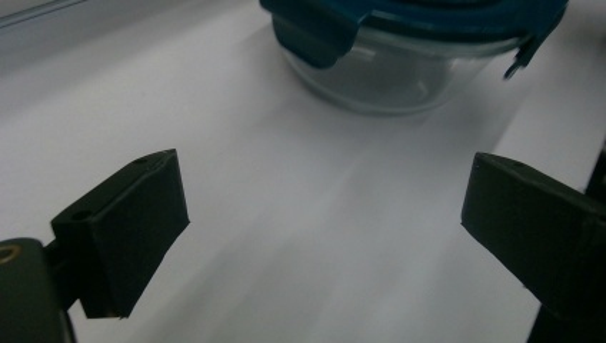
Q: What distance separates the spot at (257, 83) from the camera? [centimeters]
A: 18.7 cm.
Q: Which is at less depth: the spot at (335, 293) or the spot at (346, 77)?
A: The spot at (335, 293).
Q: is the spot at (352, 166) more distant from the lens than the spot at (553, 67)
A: No.
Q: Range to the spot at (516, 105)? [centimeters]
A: 20.9 cm.
